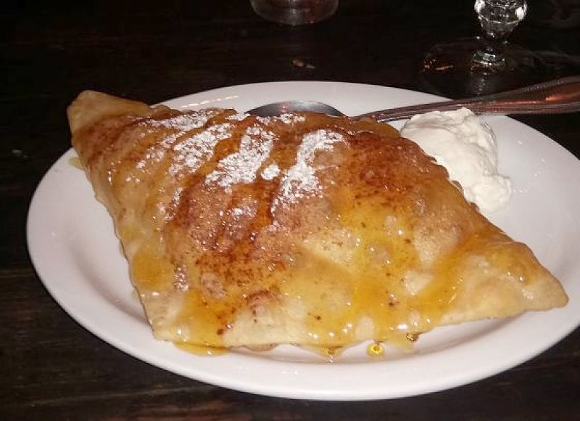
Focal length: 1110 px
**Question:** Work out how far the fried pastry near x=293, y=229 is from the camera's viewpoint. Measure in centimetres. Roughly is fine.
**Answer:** 45 cm

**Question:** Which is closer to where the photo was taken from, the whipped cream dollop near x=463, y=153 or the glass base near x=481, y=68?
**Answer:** the whipped cream dollop

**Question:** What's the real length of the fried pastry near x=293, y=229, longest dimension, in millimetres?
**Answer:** 203 mm

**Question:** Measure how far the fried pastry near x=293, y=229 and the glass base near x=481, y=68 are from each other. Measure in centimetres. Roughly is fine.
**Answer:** 26 cm

